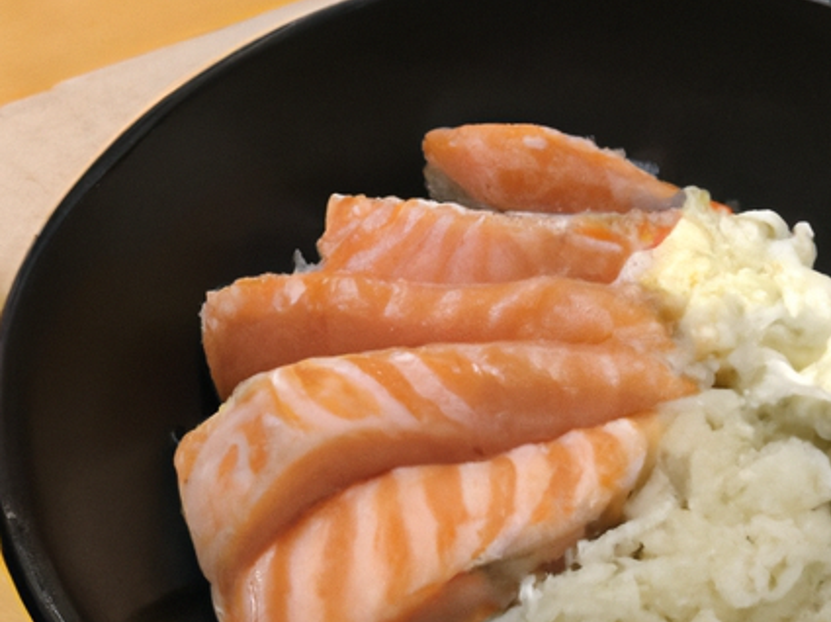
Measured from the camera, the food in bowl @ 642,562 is 22.8 centimetres away.
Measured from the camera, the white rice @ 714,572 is 22.5 centimetres away.
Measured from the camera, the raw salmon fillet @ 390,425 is 22.9 centimetres away.
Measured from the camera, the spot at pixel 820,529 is 23.0 centimetres away.
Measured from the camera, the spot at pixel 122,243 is 24.9 centimetres away.
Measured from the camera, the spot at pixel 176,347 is 25.8 centimetres away.
